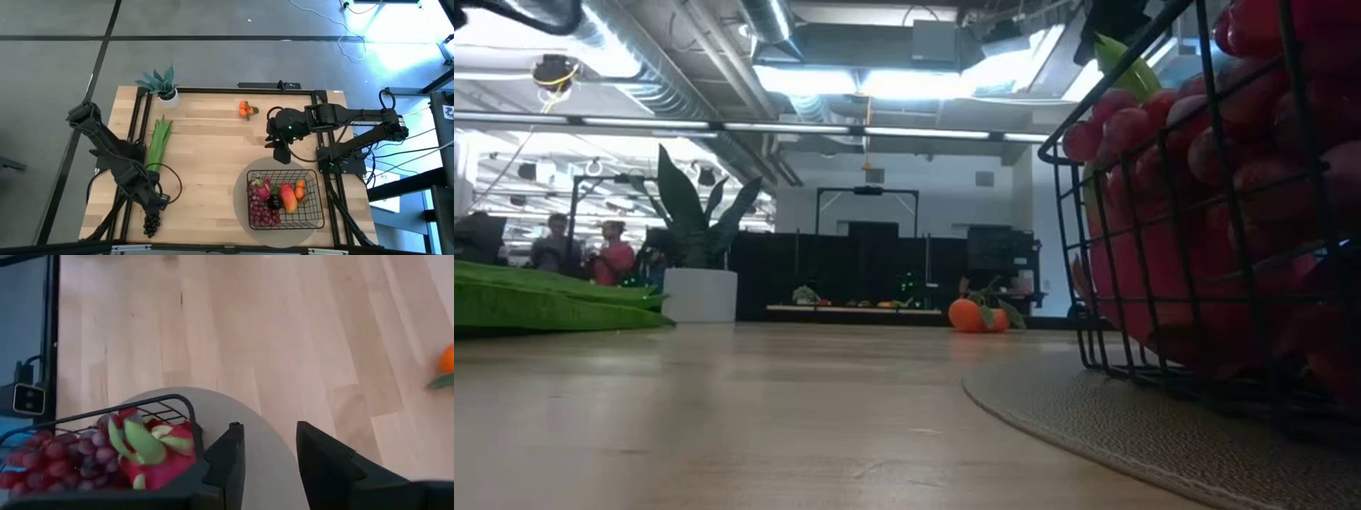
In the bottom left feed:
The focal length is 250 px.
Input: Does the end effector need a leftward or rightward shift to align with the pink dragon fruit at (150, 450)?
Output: left
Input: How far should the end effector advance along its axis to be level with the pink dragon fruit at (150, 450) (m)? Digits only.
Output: 0.084
